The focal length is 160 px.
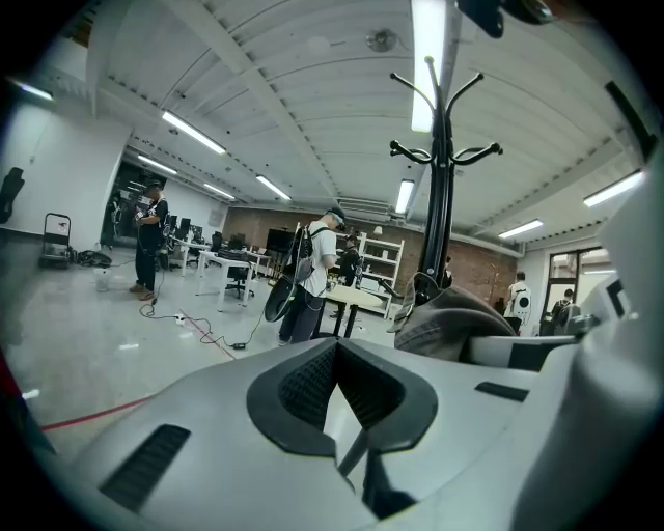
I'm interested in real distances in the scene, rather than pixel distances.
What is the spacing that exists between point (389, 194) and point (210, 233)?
592.5 centimetres

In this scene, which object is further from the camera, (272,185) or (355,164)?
(272,185)

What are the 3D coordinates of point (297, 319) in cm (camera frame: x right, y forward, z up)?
(-34.6, 140.2, -52.8)

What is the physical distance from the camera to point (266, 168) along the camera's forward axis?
322.8 cm

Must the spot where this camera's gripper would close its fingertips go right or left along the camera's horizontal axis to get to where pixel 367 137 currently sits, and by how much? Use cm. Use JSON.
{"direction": "right", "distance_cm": 46.6}

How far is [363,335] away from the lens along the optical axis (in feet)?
7.863

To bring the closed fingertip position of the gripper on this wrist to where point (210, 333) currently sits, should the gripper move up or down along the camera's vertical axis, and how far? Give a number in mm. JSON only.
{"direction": "down", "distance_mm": 721}

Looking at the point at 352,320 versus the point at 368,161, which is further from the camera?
the point at 368,161

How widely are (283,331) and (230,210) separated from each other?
5503mm

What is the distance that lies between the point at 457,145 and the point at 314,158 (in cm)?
225.3

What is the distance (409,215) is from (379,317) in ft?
8.585

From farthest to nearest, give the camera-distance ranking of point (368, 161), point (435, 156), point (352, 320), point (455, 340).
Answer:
point (368, 161), point (352, 320), point (435, 156), point (455, 340)

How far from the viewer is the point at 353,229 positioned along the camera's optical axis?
402.2 cm

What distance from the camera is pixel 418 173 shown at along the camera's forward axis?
225.6 centimetres

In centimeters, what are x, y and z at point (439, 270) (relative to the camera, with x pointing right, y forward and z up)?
(21.1, 27.9, -1.3)

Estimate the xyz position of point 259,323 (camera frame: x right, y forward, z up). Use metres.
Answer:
(-1.029, 1.978, -0.823)

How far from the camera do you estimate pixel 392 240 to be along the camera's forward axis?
162.86 inches

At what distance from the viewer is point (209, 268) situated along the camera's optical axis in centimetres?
420.4

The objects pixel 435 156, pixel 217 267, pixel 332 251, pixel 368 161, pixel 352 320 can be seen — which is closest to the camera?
pixel 435 156

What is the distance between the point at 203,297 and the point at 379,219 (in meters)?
4.420

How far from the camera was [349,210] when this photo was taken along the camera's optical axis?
4215mm

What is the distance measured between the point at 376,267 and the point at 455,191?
8.175 feet

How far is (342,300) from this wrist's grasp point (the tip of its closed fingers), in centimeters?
144.3

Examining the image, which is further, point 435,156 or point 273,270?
point 273,270

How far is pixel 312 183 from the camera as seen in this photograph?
358.5 cm

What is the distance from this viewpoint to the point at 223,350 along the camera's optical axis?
4.021 ft

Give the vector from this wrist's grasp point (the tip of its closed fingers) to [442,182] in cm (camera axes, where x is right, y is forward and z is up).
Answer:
(22.7, 16.8, 23.2)
